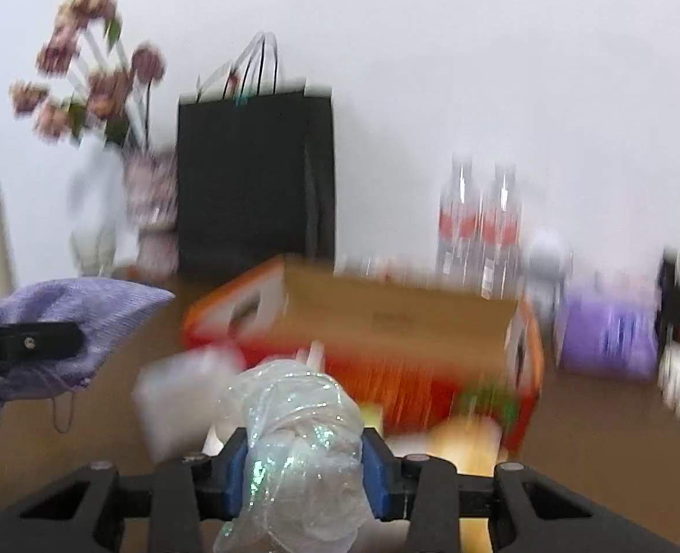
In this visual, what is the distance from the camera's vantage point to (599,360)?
0.457 metres

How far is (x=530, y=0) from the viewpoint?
0.527m

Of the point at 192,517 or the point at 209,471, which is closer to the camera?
the point at 192,517

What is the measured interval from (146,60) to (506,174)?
57.5cm

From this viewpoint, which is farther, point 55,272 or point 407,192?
point 55,272

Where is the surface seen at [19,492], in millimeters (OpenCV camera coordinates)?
(-252, 162, 239)

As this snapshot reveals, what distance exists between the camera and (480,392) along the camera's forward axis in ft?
1.026

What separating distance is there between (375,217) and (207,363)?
1.499ft

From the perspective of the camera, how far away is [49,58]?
532 mm

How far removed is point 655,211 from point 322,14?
62.5cm

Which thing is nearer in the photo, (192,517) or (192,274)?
(192,517)

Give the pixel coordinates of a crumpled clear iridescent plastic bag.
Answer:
(300, 429)

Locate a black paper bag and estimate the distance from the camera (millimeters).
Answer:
(256,179), 643 millimeters

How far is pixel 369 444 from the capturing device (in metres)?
0.116

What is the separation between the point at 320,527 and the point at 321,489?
14 millimetres

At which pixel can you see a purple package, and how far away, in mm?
(608, 336), 449 mm

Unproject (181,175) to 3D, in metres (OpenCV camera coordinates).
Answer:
(-0.266, -0.178, 0.691)

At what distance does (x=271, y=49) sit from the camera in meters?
0.687

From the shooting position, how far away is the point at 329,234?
0.726m

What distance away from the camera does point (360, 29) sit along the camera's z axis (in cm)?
63.2
